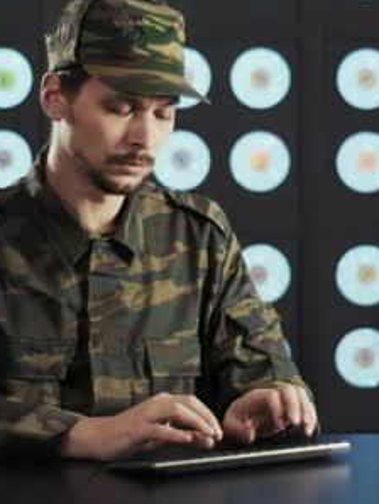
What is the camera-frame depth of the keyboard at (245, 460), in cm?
192.0
